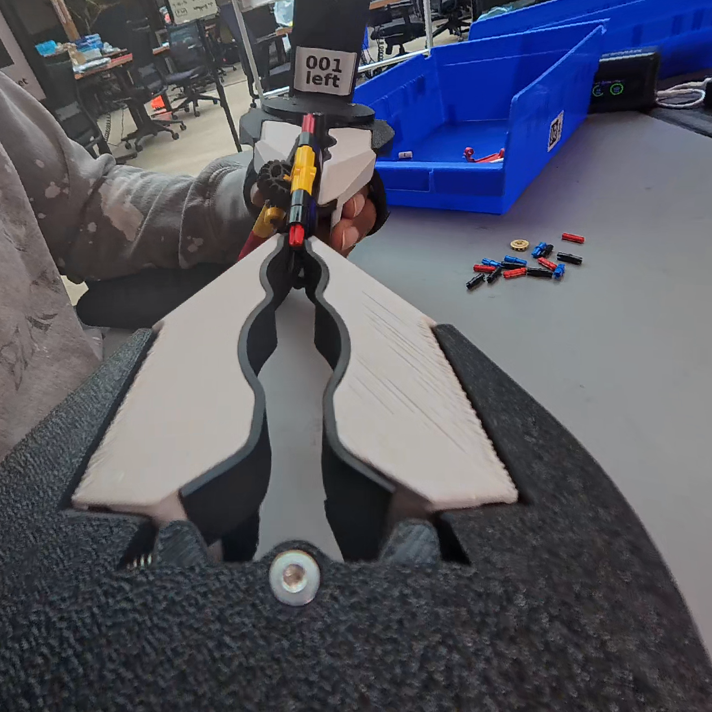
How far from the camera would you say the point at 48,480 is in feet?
0.211

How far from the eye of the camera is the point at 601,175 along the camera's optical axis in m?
0.433

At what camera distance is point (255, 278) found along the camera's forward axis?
0.107 metres

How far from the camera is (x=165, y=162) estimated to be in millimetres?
3552

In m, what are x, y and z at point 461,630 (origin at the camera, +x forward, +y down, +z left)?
(0.055, 0.028, -0.010)

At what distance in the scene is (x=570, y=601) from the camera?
0.062 m

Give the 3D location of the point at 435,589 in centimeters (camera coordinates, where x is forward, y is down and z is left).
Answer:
(5.7, 2.5, -0.8)

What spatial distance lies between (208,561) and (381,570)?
2.2 centimetres

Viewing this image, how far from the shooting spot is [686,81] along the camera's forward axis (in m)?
0.583

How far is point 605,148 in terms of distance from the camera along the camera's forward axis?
476 millimetres

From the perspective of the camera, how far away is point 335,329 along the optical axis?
0.324 feet

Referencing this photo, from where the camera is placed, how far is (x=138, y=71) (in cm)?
373.8

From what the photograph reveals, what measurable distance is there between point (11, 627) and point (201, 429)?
0.032 metres

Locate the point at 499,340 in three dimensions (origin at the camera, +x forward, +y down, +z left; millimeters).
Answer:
(296, -14, -85)
